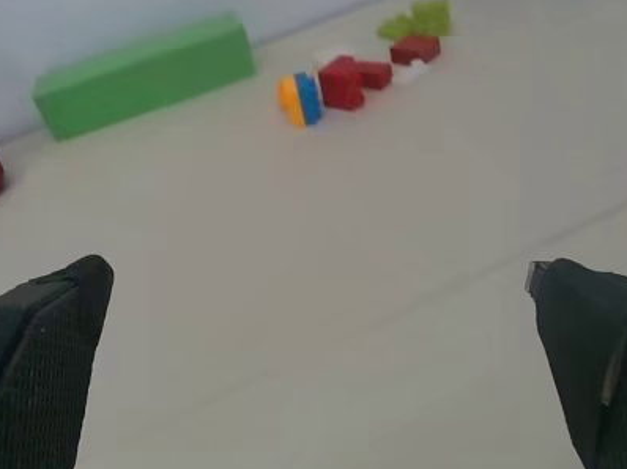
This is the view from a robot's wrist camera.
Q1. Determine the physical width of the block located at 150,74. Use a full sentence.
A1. The block located at 150,74 has a width of 2.5 in.

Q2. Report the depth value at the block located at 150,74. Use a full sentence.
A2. The depth at the block located at 150,74 is 22.5 in.

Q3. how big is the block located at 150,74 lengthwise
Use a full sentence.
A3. At full length, the block located at 150,74 measures close to 8.0 in.

